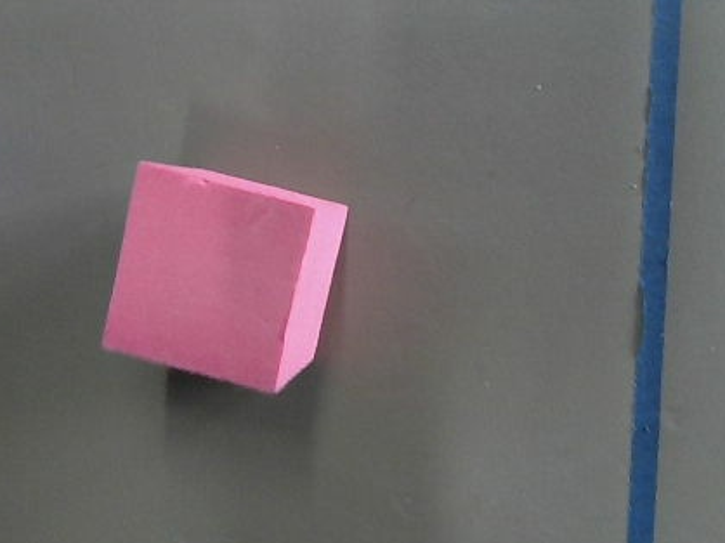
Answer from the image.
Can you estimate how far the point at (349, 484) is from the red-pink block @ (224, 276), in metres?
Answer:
0.111 metres
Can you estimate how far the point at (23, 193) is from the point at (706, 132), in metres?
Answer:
0.267 metres
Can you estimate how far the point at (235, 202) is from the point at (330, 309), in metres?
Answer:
0.076 metres
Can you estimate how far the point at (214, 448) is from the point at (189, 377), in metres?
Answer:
0.030 metres
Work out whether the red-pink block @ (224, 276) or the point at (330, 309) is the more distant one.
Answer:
The point at (330, 309)
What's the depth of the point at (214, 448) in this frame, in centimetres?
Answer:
32.7 centimetres
